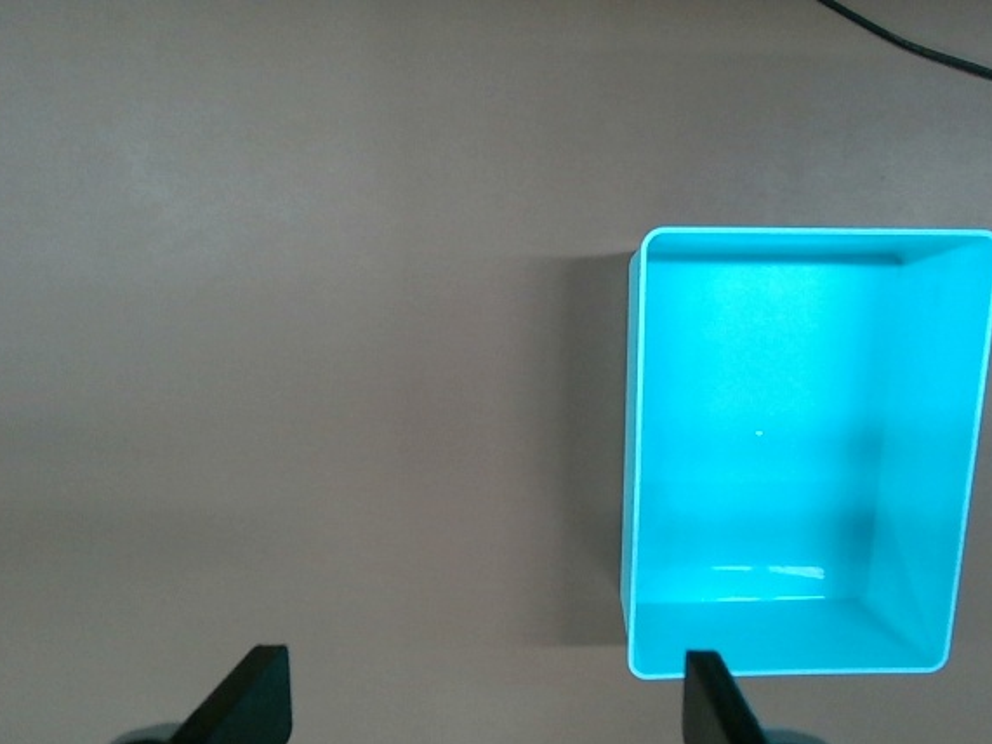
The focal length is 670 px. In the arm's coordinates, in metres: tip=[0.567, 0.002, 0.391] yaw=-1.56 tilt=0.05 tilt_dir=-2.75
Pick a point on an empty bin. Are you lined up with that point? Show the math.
Empty bin: at (634, 437)
Spot straight below the gripper: (509, 413)
Offset right in the picture ≈ 0.087 m
Offset up in the picture ≈ -0.003 m
Picture right, in the arm's axes = (cos(yaw), sin(yaw)) = (cos(-1.56), sin(-1.56)) = (0.011, -1.000)
Picture up, in the arm's axes = (-sin(yaw), cos(yaw)) = (1.000, 0.011)
Move = offset right × picture right + offset up × picture up = 0.087 × (0.011, -1.000) + (-0.003) × (1.000, 0.011) = (-0.002, -0.087) m
New position = tip + move = (0.567, 0.002) + (-0.002, -0.087) = (0.565, -0.085) m
Length of the move = √((-0.002)² + (-0.087)²) = 0.087 m
Lined up (within 0.02 m)? 0.087 ≥ 0.02, so no
